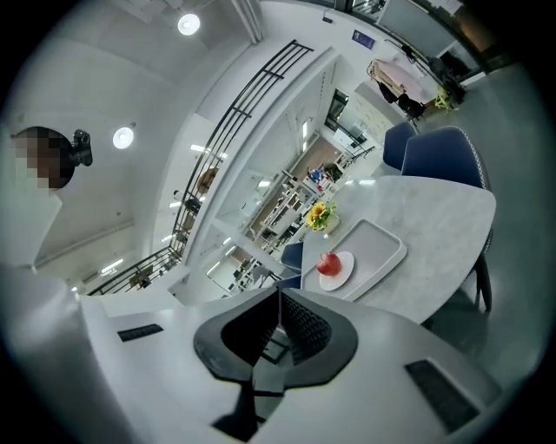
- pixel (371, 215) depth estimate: 48 cm
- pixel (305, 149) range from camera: 552 cm
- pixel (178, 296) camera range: 346 cm
